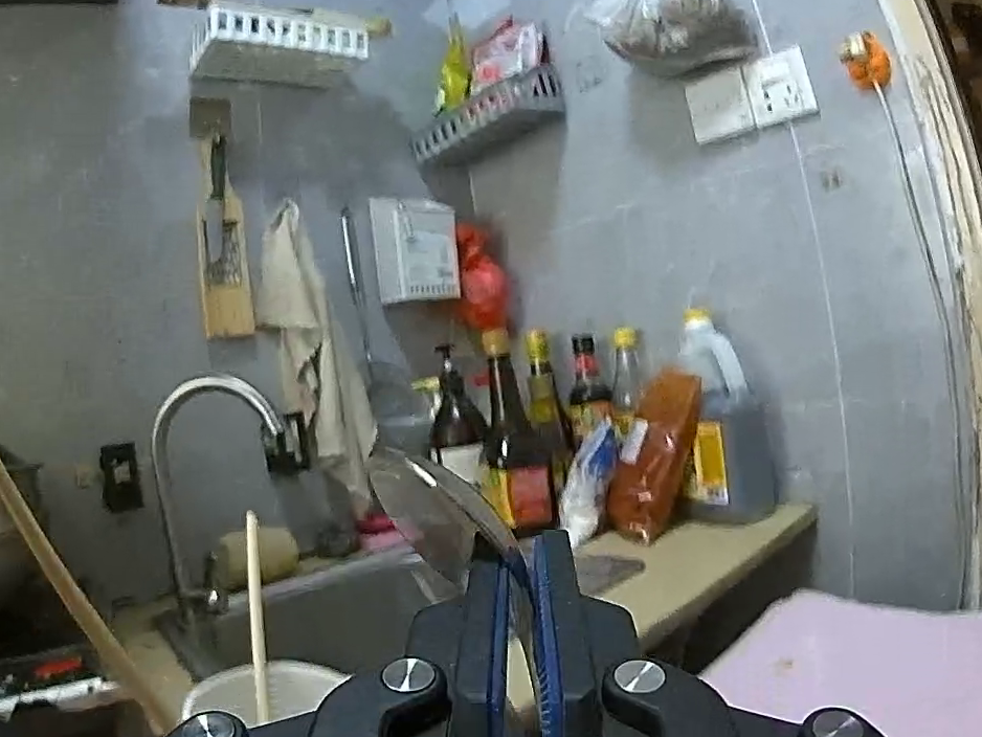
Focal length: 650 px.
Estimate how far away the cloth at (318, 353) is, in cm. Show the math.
Actual size ≈ 9.4 cm
Edges: (280, 368), (344, 344)
Apparent size = sqrt((344 - 280)^2 + (368 - 344)^2) = 68 px
Distance = focal length * actual size / apparent size = 650 * 9.4 / 68 = 89.9 cm
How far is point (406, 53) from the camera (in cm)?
103.6
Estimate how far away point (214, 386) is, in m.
0.61
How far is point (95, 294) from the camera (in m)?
0.69
